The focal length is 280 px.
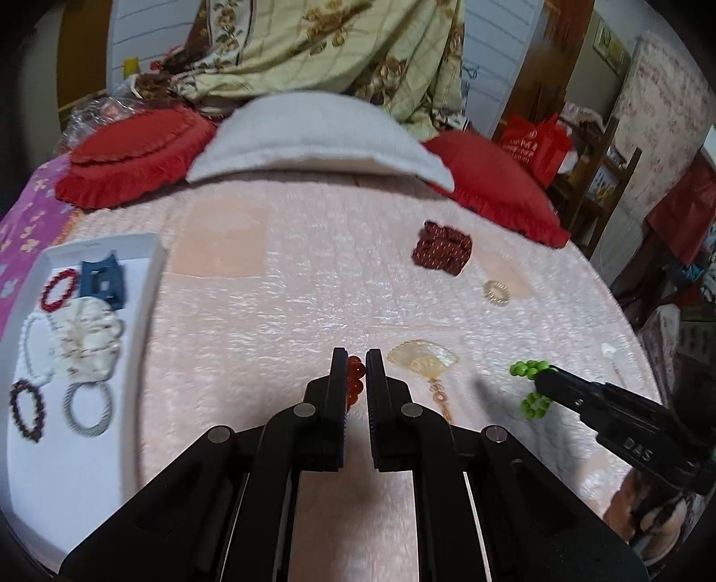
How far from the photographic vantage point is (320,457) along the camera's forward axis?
0.213 feet

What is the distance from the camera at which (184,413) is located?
167 mm

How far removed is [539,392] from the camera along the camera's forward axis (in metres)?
0.150

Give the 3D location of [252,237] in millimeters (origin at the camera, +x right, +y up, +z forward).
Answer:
(-119, 64, 302)

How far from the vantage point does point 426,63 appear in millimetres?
676

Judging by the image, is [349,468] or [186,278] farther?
[186,278]

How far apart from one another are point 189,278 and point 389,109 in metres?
0.899

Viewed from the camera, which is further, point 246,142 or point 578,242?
point 578,242

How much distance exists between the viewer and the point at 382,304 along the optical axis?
28.1 centimetres

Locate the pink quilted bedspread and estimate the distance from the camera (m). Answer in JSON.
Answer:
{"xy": [313, 291], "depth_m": 0.272}

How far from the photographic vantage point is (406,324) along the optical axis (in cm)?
27.1

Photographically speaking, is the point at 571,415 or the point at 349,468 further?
the point at 571,415

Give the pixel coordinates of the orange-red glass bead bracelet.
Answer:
[355,381]

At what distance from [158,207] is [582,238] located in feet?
5.488

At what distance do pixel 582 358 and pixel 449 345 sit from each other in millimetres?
245

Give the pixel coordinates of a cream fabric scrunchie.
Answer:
(85, 340)

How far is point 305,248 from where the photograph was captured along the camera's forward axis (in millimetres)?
310

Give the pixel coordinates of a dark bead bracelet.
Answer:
(28,410)

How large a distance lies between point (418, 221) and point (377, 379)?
34.8cm

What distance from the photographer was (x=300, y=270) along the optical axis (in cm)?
28.7

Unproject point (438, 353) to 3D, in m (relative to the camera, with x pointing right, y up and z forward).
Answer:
(0.083, -0.060, 0.256)

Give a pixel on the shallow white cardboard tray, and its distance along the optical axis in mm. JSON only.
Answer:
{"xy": [151, 286], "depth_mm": 218}

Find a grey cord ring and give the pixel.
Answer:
(90, 410)
